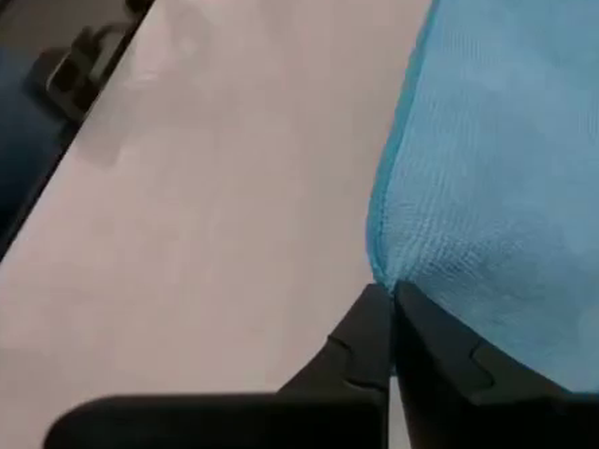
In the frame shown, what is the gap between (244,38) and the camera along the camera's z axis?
431mm

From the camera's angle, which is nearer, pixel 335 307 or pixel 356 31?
pixel 335 307

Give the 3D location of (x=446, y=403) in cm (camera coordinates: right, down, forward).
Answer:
(2.2, 2.7, 6.3)

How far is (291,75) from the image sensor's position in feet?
1.304

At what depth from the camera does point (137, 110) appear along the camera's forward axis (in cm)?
41.0

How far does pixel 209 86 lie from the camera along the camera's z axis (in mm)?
409

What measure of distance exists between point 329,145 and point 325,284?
11.8cm

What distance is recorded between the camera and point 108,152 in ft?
1.289

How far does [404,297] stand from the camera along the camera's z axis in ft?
0.304

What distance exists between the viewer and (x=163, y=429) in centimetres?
3.7

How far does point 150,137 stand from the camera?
0.393m

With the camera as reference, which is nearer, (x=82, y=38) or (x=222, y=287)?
(x=222, y=287)

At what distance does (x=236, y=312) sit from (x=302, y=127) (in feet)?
0.530

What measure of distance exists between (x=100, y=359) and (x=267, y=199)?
15.7 cm

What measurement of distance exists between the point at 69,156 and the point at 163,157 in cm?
8.6

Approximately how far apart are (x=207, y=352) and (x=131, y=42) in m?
0.331

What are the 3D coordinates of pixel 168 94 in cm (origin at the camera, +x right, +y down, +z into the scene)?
(-11.7, -11.8, 41.4)

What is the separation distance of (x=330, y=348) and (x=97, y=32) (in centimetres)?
45.7

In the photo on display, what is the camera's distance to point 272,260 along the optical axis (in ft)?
1.036

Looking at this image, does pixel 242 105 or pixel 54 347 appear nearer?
pixel 54 347

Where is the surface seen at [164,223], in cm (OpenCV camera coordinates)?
(-10.1, 0.0, 34.8)
